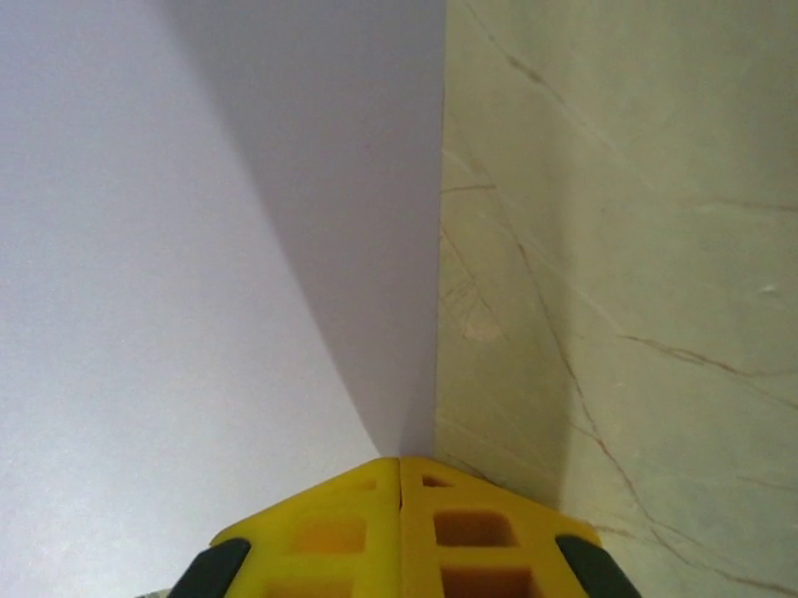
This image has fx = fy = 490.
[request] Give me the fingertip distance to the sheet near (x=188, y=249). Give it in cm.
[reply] 5.8 cm
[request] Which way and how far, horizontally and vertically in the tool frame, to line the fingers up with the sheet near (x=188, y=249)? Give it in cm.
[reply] left by 3.7 cm and up by 4.3 cm
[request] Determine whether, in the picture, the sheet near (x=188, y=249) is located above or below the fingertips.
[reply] above
